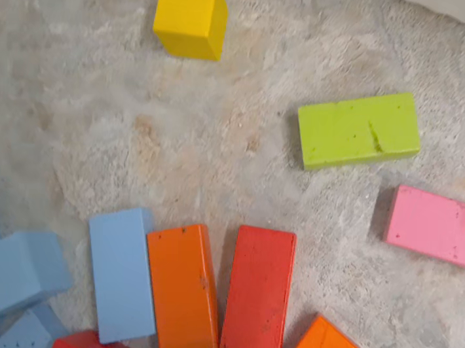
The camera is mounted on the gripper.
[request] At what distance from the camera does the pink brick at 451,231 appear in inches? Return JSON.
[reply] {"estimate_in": 8}
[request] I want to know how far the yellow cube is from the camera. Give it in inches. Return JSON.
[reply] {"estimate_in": 9}
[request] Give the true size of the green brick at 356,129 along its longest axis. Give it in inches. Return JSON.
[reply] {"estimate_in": 2}
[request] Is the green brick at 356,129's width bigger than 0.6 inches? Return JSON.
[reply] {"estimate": true}
